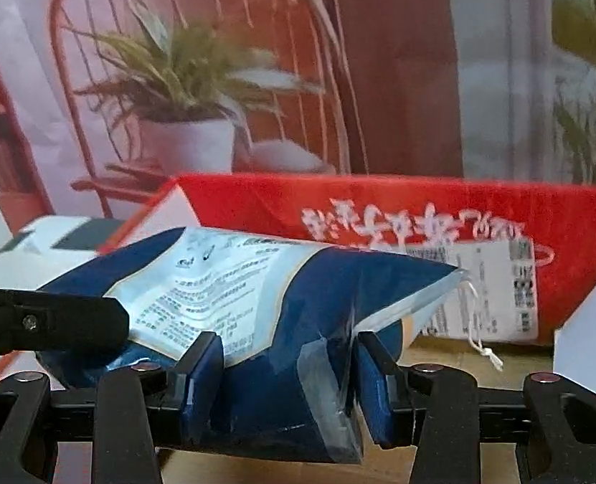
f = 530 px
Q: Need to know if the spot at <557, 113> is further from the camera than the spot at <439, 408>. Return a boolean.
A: true
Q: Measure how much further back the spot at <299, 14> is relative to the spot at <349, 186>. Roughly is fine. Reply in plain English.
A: The gap is 19 centimeters.
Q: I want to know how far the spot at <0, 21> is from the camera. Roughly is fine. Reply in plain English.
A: It's 64 centimeters away.
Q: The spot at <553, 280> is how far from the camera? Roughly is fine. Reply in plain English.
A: I'd estimate 29 centimeters.
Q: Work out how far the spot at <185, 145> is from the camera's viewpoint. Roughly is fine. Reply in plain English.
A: Depth: 66 centimeters.
